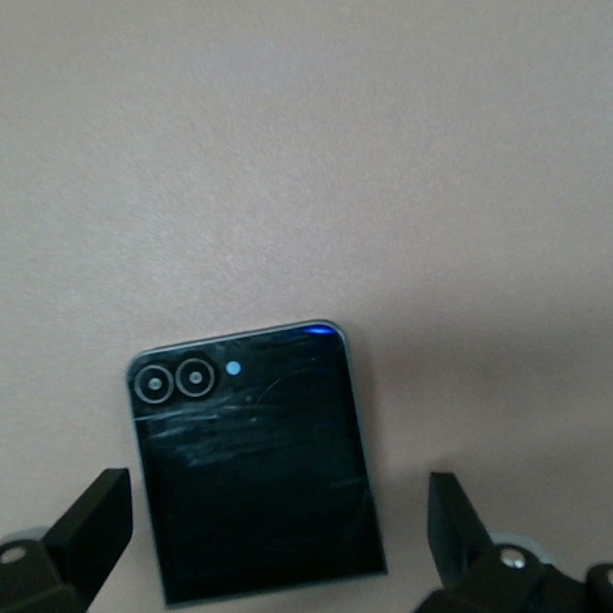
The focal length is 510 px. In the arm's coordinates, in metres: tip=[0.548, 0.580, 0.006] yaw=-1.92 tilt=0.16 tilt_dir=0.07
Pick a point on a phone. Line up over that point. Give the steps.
Phone: pixel (254, 463)
Where the gripper would land: (284, 485)
Gap right in the picture ≈ -0.009 m
Gap up in the picture ≈ 0.007 m
Picture right, in the arm's axes = (cos(yaw), sin(yaw)) = (cos(-1.92), sin(-1.92)) = (-0.342, -0.940)
Picture up, in the arm's axes = (-sin(yaw), cos(yaw)) = (0.940, -0.342)
Move = gap right × picture right + gap up × picture up = -0.009 × (-0.342, -0.940) + 0.007 × (0.940, -0.342) = (0.010, 0.006) m
Target = tip + move = (0.548, 0.580) + (0.010, 0.006) = (0.558, 0.586) m
Length of the move = √(0.010² + 0.006²) = 0.012 m
Already lined up (within 0.02 m)? 0.012 < 0.02, so yes
